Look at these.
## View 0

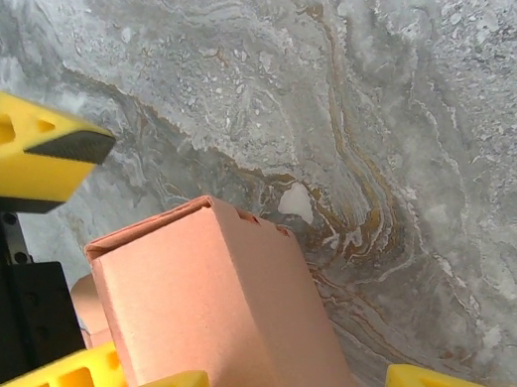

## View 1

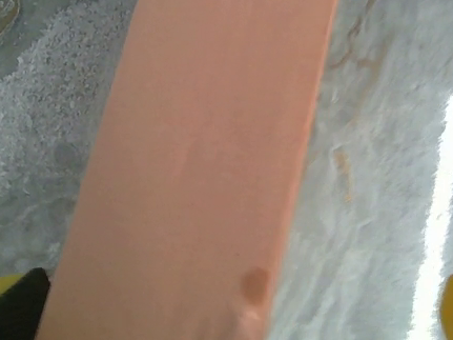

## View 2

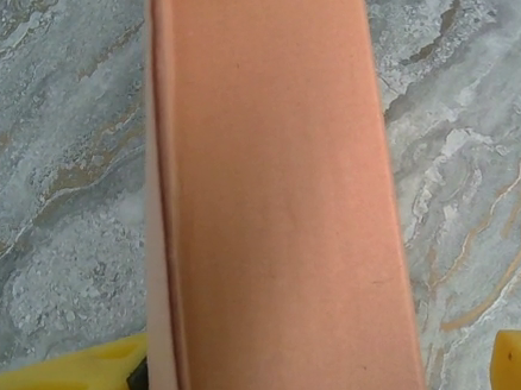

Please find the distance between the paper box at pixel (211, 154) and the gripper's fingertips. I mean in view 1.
My estimate: 1.4 inches.
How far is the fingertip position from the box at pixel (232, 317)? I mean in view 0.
It measures 0.9 inches.
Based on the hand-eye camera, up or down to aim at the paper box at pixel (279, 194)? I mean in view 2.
Direction: up.
